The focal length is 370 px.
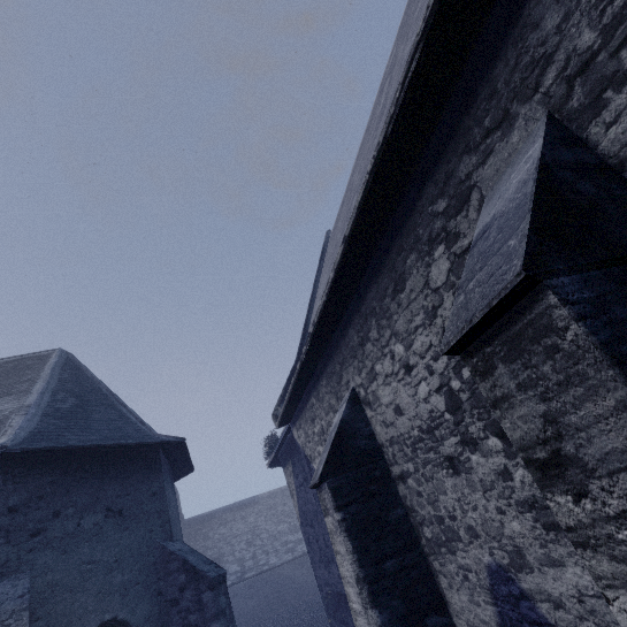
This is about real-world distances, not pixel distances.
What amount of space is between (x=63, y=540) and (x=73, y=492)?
874mm

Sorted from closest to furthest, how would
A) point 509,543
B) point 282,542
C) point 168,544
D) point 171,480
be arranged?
point 509,543 < point 168,544 < point 171,480 < point 282,542

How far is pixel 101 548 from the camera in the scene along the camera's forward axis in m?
7.18

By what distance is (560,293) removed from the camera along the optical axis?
4.93ft

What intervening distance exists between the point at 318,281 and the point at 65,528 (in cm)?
958

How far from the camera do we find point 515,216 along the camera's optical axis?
194 cm

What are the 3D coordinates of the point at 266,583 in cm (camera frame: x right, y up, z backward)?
(-370, -2130, -2794)

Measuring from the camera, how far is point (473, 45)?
2919 millimetres

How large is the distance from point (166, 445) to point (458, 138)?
374 inches

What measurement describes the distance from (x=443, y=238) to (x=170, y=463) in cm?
1075

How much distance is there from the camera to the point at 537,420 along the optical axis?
64.5 inches

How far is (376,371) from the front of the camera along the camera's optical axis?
201 inches

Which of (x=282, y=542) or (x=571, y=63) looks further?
(x=282, y=542)

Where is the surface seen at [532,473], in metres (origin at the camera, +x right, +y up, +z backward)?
(1.02, -0.75, -1.71)

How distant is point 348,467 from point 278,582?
1186 inches

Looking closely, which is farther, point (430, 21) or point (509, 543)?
point (509, 543)

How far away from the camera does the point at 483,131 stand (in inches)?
116

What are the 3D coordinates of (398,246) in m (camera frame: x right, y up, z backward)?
(0.95, 0.74, -4.19)

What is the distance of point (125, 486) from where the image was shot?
27.0ft

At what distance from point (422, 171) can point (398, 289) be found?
1283 millimetres

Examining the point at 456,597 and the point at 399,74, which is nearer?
the point at 456,597

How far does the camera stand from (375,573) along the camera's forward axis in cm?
450

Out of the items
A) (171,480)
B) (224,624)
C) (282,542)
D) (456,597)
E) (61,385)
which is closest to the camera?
(456,597)
